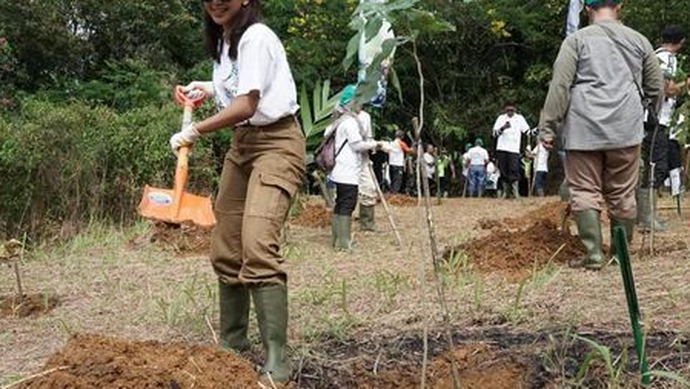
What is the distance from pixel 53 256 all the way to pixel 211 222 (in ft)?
10.3

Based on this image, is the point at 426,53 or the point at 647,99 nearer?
the point at 647,99

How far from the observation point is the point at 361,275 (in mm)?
5301

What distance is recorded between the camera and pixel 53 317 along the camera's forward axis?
4468 mm

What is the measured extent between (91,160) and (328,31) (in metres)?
14.0

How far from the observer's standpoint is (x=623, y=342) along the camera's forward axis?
3011 mm

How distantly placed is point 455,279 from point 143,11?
17.8m

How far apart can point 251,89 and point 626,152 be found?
2.59 meters

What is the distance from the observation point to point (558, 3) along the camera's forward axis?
20388mm

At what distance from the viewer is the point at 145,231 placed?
24.7 ft

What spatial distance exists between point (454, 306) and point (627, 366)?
4.18ft

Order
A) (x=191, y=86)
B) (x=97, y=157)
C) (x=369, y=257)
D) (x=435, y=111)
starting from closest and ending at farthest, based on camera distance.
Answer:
1. (x=191, y=86)
2. (x=369, y=257)
3. (x=97, y=157)
4. (x=435, y=111)

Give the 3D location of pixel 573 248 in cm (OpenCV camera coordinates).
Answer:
(143, 34, 522)

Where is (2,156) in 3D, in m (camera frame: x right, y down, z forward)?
(-2.87, -0.32, 7.00)

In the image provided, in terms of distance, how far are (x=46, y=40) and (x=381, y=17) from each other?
1733cm

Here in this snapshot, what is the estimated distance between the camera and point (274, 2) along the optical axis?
22868 millimetres

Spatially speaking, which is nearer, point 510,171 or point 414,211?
point 414,211

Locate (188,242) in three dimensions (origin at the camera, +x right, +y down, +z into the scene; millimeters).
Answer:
(-1338, 406, 7155)

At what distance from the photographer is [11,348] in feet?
12.6

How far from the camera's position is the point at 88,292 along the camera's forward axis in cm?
512

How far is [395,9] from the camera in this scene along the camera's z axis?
7.81ft

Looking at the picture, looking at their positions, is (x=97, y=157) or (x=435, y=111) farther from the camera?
(x=435, y=111)

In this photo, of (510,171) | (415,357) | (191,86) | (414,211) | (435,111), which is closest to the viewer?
(415,357)
